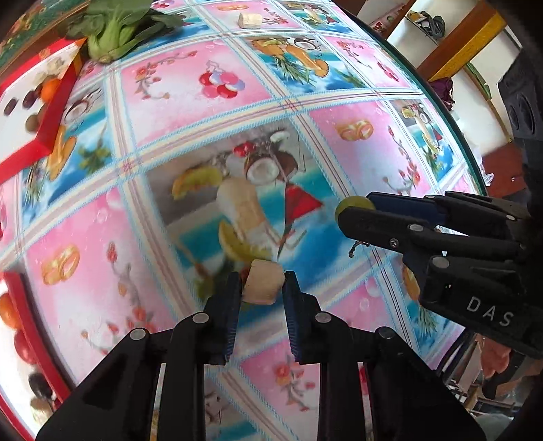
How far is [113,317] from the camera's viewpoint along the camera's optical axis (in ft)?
0.338

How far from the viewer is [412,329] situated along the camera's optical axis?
0.152 metres

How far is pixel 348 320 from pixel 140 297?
5.91 inches

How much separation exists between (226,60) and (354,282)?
0.792ft

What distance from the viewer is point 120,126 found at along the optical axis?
0.130 metres

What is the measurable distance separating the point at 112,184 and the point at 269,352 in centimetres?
16.4

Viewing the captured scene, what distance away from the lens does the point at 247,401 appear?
4.33 inches

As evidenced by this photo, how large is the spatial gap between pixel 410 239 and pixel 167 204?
5.52 inches

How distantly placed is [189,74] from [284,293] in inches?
7.99

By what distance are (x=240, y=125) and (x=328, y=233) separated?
0.353ft

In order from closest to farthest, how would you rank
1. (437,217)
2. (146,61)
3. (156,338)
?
1. (156,338)
2. (437,217)
3. (146,61)

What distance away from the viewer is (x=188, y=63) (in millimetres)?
159

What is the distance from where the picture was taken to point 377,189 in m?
0.174

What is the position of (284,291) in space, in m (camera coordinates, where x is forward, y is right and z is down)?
(0.105, 0.007, 0.037)

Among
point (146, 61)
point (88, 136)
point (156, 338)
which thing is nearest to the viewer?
point (156, 338)

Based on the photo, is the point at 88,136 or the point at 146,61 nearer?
the point at 88,136

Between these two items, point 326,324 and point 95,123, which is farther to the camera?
point 95,123

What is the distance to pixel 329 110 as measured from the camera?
18.1 cm

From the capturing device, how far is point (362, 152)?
0.179 m

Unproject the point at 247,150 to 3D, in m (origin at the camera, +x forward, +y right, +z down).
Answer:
(0.150, -0.018, -0.052)

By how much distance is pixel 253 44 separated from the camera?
0.186m

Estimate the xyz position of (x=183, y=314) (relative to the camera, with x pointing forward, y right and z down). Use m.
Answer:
(0.117, -0.056, 0.060)
